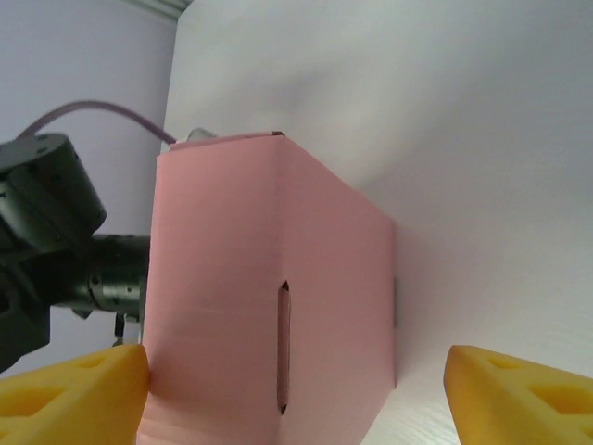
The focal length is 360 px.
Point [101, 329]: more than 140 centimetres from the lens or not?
no
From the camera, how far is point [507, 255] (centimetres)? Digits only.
16.6
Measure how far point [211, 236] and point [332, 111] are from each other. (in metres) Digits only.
0.214
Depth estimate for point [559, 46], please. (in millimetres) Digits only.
156
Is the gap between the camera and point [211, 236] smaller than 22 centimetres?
yes
